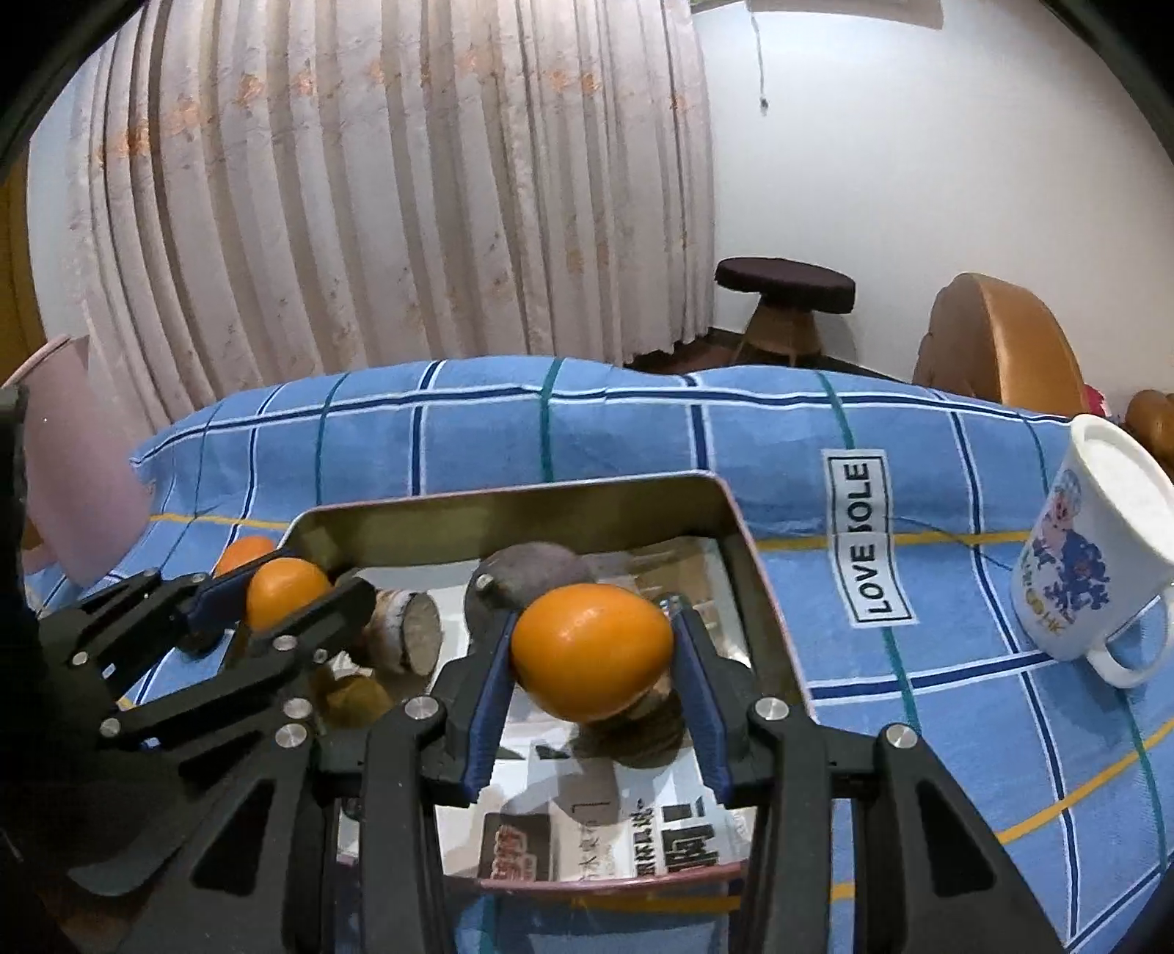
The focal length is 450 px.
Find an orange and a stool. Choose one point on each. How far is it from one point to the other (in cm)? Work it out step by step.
Orange: at (588, 647), depth ≈ 9.6 cm
Stool: at (792, 289), depth ≈ 147.0 cm
Gap in the image plane ≈ 115.9 cm
Depth gap = 147.0 − 9.6 = 137.4 cm
Total distance = √(gap in the image plane² + depth gap²) = √(115.9² + 137.4²) = 179.8 cm
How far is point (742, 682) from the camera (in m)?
0.082
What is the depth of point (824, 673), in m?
0.155
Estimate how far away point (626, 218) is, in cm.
154.5
